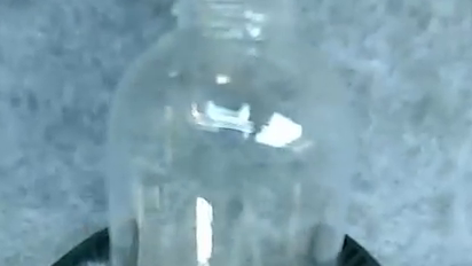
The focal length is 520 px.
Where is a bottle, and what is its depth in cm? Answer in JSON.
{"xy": [230, 139], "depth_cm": 10.1}
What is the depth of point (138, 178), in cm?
10.6
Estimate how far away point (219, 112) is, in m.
0.099
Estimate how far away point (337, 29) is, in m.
0.101
